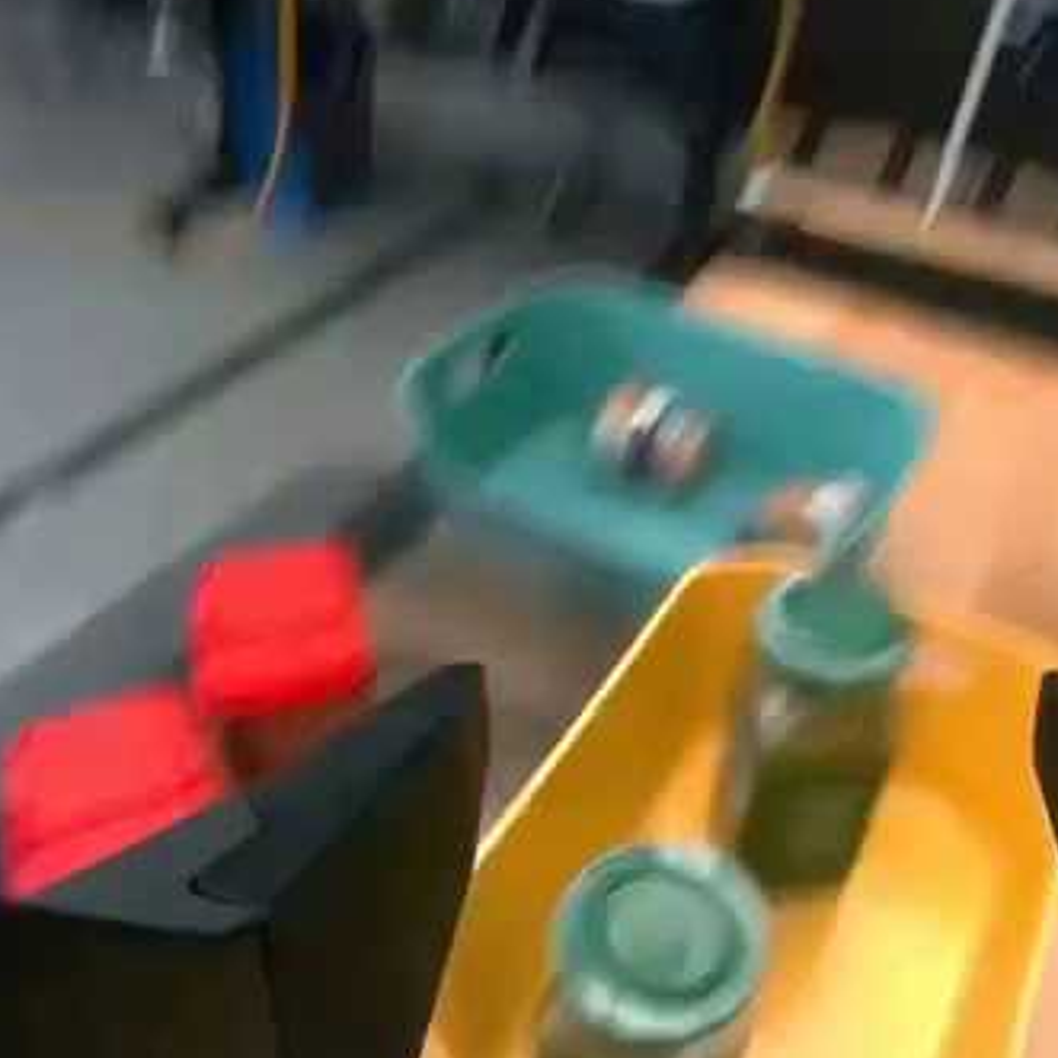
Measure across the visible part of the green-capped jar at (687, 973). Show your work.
Physical size ≈ 4.4 cm
Opposite edges: (554, 973), (762, 973)
Size in pixels = 762 - 554 = 208 px
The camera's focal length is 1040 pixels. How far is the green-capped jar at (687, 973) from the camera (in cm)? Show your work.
Depth = focal length · physical size / size in pixels = 1040 · 4.4 / 208 = 22.0 cm
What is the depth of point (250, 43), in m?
2.52
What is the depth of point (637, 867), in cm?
23.1
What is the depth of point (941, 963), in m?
0.33
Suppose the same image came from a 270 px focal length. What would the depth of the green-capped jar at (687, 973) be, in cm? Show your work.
Depth = focal length · physical size / size in pixels = 270 · 4.4 / 208 = 5.7 cm
